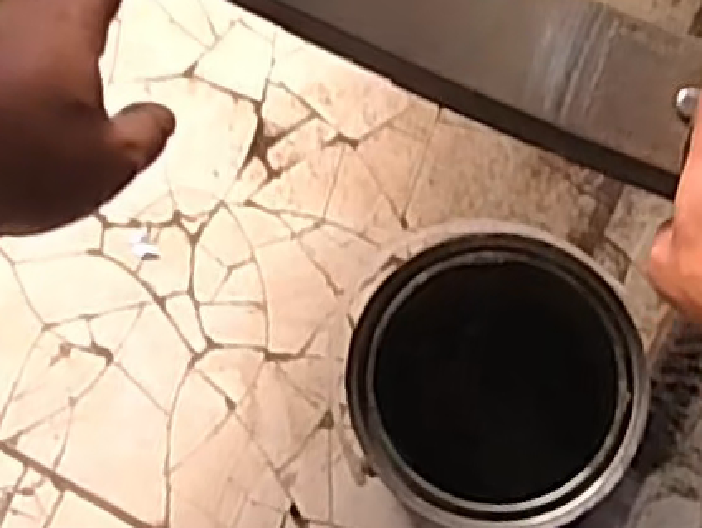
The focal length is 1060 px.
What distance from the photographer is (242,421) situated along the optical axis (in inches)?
27.36

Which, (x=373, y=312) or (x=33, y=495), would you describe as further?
(x=33, y=495)

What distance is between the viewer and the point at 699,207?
0.414 meters

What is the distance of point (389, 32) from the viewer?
455mm

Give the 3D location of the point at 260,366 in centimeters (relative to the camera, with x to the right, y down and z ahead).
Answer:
(-5.9, 6.7, 70.0)

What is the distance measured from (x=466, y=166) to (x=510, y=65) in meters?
0.263

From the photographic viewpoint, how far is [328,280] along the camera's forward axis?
2.312 ft

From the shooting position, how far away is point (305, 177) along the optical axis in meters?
0.723

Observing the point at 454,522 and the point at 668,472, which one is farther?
the point at 668,472

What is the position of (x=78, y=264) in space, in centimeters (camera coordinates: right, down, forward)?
(-18.3, -0.1, 72.1)

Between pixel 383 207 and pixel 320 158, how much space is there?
2.22 inches

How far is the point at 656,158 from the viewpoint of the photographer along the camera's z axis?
45.0cm

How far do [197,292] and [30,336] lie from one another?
0.113 meters

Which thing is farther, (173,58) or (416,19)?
(173,58)

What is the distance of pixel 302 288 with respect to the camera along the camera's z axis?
70.7cm

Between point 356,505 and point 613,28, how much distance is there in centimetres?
35.4

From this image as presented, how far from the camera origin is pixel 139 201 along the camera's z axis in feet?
2.374

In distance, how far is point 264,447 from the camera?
69.0 cm

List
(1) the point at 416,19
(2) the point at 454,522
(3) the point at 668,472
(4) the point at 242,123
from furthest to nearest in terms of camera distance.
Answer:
(4) the point at 242,123 → (3) the point at 668,472 → (2) the point at 454,522 → (1) the point at 416,19

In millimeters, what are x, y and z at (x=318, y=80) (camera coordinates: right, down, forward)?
(-23, -128, 734)

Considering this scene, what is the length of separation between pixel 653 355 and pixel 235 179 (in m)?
0.298

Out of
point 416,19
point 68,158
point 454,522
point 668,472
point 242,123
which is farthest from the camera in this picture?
point 242,123

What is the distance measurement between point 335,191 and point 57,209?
1.269 ft
